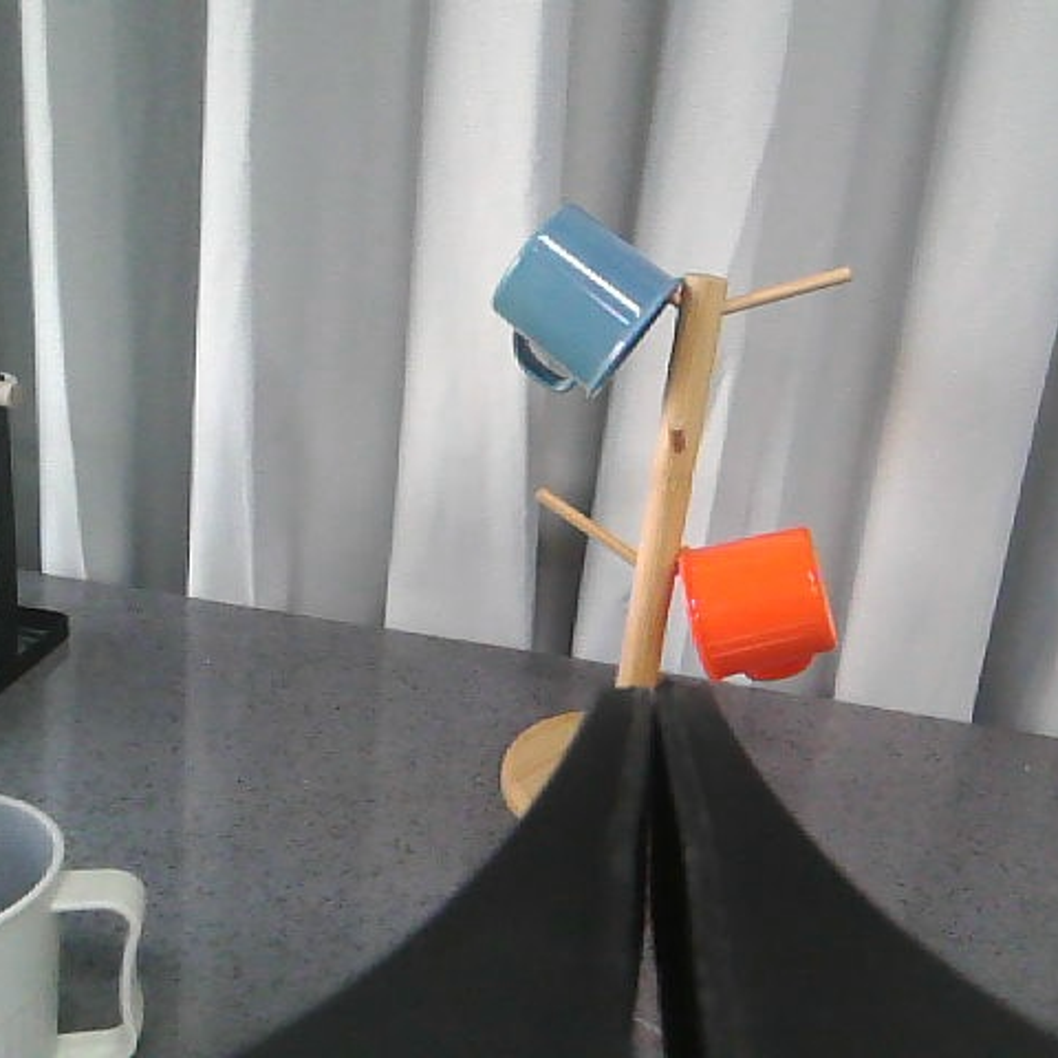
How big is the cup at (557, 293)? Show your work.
Physical size: about 6.9 cm
Edges: (514, 261), (631, 348)
Size in the image = sqrt((631 - 514)^2 + (348 - 261)^2) = 146 px
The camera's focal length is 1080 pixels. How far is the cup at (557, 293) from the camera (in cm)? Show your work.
Distance from the camera = focal length * physical size / size in the image = 1080 * 6.9 / 146 = 51.0 cm
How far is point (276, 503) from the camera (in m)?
0.73
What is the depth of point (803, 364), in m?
0.68
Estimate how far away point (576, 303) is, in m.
0.50
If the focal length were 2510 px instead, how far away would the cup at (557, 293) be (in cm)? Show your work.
Distance from the camera = focal length * physical size / size in the image = 2510 * 6.9 / 146 = 118.6 cm
